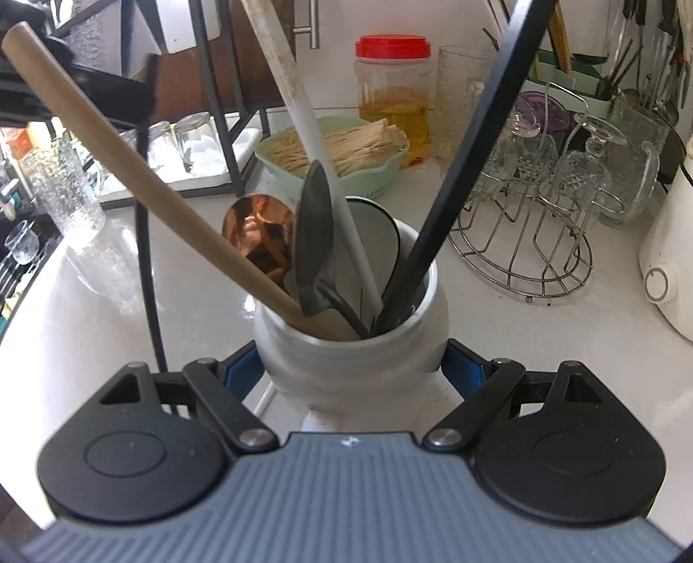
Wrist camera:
Which is nearer to the camera, would you say: the spot at x=291, y=376 or the spot at x=572, y=229?
Answer: The spot at x=291, y=376
Which is nearer to the camera, would you say: the white crock at x=347, y=347 or the spot at x=250, y=33?
Answer: The white crock at x=347, y=347
Which is nearer to the camera, would you say: the spot at x=185, y=256 or the spot at x=157, y=398?
Answer: The spot at x=157, y=398
Which is nearer to the camera, would you say: the spot at x=470, y=319 or the spot at x=615, y=217?
Answer: The spot at x=470, y=319
Compute the norm of the vector from the spot at x=250, y=33 to the white crock at x=347, y=347.
Answer: 39.8 centimetres
